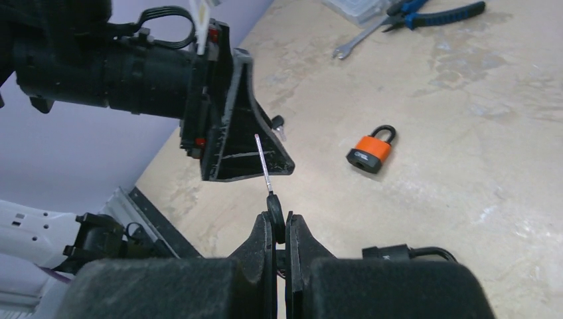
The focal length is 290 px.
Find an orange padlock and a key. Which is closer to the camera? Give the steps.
Orange padlock: pixel (366, 156), depth ≈ 37.3 cm
Key: pixel (278, 122), depth ≈ 52.8 cm
Comparison: 37.3 < 52.8
Answer: orange padlock
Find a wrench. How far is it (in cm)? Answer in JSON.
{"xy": [342, 51], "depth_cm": 53.8}
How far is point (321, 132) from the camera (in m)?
0.468
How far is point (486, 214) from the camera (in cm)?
29.3
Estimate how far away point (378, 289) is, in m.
0.032
